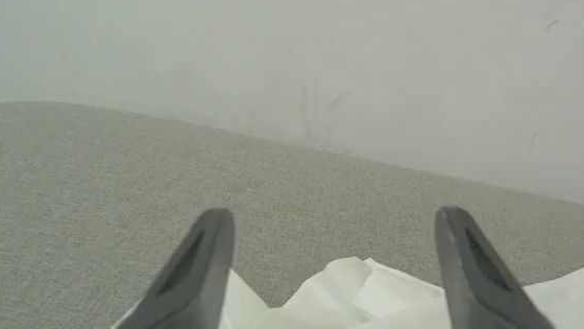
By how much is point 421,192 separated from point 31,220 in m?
0.267

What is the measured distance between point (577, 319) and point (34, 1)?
61.1cm

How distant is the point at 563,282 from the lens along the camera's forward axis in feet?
0.977

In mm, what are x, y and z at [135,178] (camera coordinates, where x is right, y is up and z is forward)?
(-106, -9, 368)

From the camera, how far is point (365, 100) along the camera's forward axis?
0.582 meters

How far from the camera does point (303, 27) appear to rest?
21.84 inches

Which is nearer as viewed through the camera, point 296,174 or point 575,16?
point 296,174

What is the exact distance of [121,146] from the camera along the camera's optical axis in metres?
0.411

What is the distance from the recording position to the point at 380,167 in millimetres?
445

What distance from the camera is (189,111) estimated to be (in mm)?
632

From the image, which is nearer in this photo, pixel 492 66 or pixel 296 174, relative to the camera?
pixel 296 174

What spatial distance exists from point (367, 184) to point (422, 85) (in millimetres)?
208

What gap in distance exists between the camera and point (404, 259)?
1.009 ft

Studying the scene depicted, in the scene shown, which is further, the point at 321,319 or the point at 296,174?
the point at 296,174

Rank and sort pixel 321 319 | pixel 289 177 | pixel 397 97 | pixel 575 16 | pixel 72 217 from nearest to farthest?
1. pixel 321 319
2. pixel 72 217
3. pixel 289 177
4. pixel 575 16
5. pixel 397 97

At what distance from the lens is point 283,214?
34.3cm

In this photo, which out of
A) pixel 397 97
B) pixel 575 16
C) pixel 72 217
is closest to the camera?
pixel 72 217

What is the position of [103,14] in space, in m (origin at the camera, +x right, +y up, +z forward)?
(-0.206, 0.166, 0.592)

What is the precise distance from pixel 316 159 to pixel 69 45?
357mm

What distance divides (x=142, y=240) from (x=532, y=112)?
43.7 centimetres

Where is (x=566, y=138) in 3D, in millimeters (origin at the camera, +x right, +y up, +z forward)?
(310, 29, 555)

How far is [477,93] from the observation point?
0.551 meters

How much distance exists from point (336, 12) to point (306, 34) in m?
0.042
